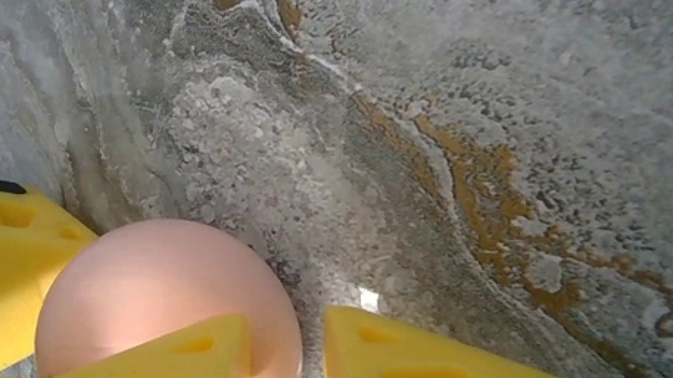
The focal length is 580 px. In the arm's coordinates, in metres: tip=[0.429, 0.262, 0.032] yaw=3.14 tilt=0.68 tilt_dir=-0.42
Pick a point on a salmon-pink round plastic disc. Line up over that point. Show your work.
Salmon-pink round plastic disc: pixel (152, 278)
Where the gripper would land: (329, 303)
Offset right in the image ≈ -0.021 m
Offset up in the image ≈ 0.008 m
Image right, in the arm's axes = (cos(yaw), sin(yaw)) = (cos(3.14), sin(3.14)) = (-1.000, 0.002)
Image up, in the arm's axes = (-sin(yaw), cos(yaw)) = (-0.002, -1.000)
Move = offset right * image right + offset up * image up = -0.021 * (-1.000, 0.002) + 0.008 * (-0.002, -1.000) = (0.021, -0.008) m
Target = tip + move = (0.429, 0.262) + (0.021, -0.008) = (0.450, 0.254) m
Distance to move = sqrt(0.021^2 + (-0.008)^2) = 0.022 m
Lined up already (within 0.02 m)? 0.022 >= 0.02, so no
